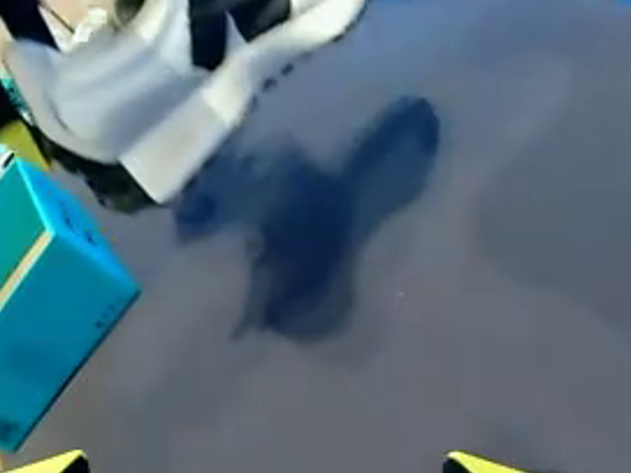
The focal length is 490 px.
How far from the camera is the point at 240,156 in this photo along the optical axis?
631 millimetres

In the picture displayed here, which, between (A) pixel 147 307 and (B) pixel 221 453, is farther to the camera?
(A) pixel 147 307

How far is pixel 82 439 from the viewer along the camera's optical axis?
48.8 centimetres

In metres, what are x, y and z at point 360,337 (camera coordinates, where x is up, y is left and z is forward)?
(-0.084, -0.039, 0.406)

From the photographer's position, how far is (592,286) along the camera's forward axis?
0.334m

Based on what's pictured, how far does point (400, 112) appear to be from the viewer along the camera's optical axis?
0.535m

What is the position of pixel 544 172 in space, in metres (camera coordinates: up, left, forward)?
(0.060, -0.207, 0.408)

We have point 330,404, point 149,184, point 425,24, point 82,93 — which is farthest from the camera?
point 425,24

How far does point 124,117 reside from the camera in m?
0.238

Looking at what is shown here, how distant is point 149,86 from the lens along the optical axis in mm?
238

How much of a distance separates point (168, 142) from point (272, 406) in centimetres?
25.3

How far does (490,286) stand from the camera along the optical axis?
0.377 m

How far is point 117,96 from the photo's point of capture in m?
0.230

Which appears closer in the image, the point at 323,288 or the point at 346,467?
the point at 346,467

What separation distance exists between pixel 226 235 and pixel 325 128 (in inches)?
6.83

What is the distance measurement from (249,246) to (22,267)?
52.8 centimetres

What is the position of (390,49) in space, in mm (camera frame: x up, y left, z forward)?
(245, -102, 607)

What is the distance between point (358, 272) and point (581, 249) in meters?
0.198

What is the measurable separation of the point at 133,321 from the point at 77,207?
296 millimetres

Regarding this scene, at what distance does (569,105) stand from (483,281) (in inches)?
8.33

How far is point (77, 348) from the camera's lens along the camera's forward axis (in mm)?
545

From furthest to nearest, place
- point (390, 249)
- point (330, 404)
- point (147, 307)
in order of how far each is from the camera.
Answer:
point (147, 307)
point (390, 249)
point (330, 404)

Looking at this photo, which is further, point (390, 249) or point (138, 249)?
point (138, 249)
